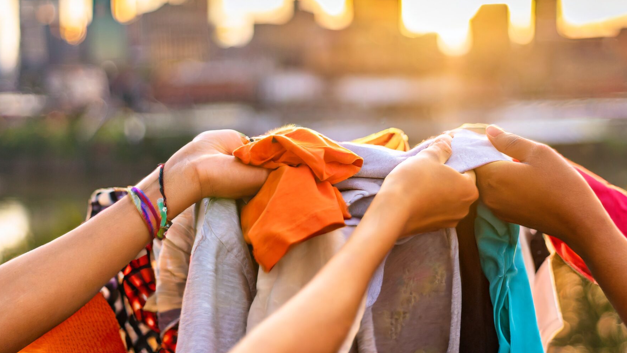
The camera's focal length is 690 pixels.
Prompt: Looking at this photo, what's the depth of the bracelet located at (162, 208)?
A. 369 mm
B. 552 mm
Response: B.

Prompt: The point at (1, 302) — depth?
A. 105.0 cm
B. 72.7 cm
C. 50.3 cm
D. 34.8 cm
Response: C.

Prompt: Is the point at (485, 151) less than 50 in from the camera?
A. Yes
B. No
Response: A.

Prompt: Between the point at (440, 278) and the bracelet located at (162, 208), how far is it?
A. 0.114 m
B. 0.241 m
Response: B.

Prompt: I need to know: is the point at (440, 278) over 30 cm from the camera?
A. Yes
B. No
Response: A.

